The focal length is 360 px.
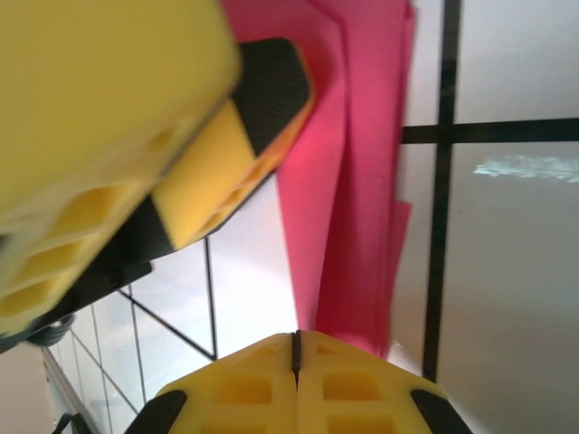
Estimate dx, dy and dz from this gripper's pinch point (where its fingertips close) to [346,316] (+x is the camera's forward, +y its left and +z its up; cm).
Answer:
(1.0, -1.5, 0.7)

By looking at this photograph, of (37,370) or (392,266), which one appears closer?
(392,266)

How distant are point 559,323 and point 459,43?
0.058 metres

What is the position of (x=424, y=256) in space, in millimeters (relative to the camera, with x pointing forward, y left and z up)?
(85, -32, -8)

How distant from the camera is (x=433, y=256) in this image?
3.27 inches

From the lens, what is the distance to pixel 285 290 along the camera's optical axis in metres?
0.123

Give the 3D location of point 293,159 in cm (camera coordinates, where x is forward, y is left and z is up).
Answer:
(10.7, -0.1, 1.8)

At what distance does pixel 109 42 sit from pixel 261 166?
64 millimetres

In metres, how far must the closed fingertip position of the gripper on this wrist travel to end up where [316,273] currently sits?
0.025

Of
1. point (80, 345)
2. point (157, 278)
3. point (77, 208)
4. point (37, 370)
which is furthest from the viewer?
point (37, 370)

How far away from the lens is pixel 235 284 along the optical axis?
0.145 meters

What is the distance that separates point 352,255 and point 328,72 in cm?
4.9

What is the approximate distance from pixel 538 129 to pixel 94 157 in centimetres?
7.2

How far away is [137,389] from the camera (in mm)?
261

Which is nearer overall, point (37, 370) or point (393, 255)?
point (393, 255)

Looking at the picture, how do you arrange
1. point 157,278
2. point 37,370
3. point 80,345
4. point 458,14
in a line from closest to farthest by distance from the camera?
point 458,14
point 157,278
point 80,345
point 37,370

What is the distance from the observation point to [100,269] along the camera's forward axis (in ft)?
0.349

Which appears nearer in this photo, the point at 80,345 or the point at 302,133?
the point at 302,133

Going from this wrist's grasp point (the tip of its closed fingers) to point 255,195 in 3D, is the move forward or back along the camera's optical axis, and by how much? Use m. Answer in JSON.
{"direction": "forward", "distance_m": 0.034}

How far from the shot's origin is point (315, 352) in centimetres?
7.8

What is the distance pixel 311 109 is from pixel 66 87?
7.0cm

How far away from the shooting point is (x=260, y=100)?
0.286 feet

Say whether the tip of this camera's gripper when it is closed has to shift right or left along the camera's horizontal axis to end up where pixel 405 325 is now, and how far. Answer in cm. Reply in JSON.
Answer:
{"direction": "right", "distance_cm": 2.8}

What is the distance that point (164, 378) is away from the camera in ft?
0.714

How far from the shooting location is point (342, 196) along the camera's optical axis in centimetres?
9.7

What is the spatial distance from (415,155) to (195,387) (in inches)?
2.64

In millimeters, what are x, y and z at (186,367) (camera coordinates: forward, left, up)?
(191, 55, -79)
